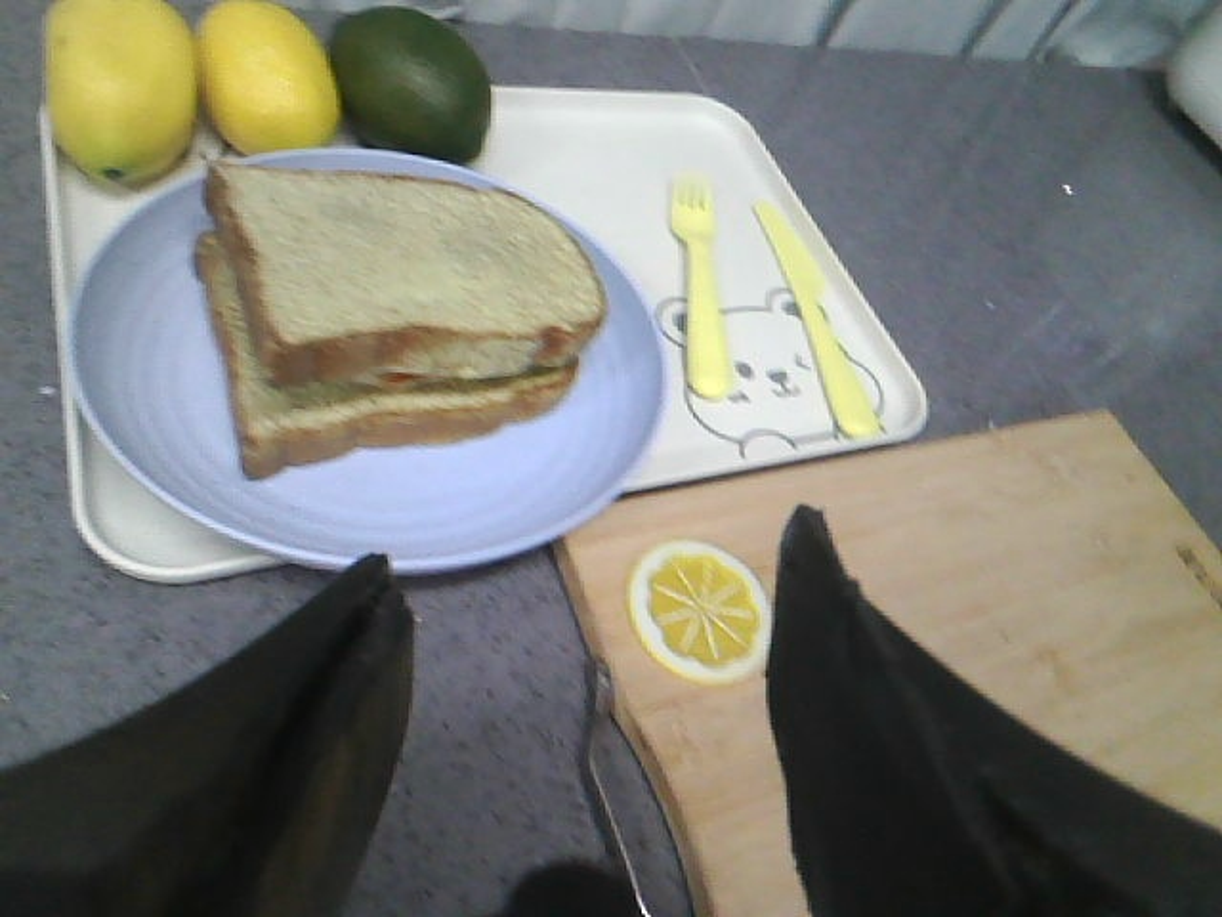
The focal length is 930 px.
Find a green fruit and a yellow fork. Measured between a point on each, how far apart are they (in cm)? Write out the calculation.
Green fruit: at (413, 77), depth ≈ 43.4 cm
Yellow fork: at (697, 287), depth ≈ 47.6 cm
Offset in the image plane ≈ 16.3 cm
Depth offset = 47.6 - 43.4 = 4.2 cm
Distance = sqrt(offset in the image plane^2 + depth offset^2) = sqrt(16.3^2 + 4.2^2) = 16.8 cm
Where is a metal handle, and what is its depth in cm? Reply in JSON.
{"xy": [617, 833], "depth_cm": 30.9}
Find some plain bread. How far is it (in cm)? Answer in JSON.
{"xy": [394, 266], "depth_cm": 34.0}
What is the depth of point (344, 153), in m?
0.421
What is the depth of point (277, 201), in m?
0.348
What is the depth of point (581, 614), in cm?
34.9
